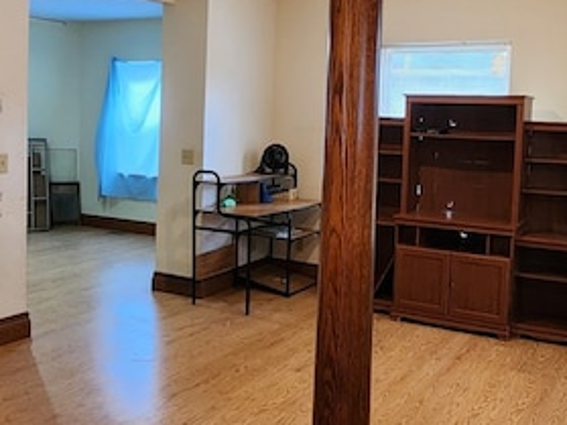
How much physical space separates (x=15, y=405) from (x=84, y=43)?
5.86 m

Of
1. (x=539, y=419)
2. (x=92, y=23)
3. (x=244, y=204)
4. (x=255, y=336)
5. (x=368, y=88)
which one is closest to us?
(x=368, y=88)

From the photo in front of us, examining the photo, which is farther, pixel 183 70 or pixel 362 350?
pixel 183 70

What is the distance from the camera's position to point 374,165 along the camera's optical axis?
135 cm

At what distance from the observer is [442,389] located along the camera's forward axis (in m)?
3.51

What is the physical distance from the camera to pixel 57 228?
8064mm

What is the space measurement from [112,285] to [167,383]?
2.16 meters

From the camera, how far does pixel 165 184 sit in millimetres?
5191

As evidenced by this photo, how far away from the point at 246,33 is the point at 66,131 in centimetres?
383

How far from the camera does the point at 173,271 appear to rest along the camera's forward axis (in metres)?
5.27

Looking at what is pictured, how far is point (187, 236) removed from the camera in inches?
203

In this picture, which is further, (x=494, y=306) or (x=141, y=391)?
(x=494, y=306)

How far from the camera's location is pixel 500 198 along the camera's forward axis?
4737 mm

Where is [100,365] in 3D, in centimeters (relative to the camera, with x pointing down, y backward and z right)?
(86, -376, -104)

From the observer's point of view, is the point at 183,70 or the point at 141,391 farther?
the point at 183,70

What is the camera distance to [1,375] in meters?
3.57

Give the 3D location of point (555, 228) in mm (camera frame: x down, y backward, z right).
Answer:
(112, -4609, 1998)

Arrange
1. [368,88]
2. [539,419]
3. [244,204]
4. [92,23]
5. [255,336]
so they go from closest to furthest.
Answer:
[368,88], [539,419], [255,336], [244,204], [92,23]

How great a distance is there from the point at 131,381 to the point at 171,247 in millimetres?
1825

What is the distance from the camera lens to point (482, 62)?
4.94 metres

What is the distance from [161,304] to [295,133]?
1.94 meters

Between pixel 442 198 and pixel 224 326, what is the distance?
192 cm

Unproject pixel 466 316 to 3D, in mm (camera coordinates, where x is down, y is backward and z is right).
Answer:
(717, -4481, 1288)
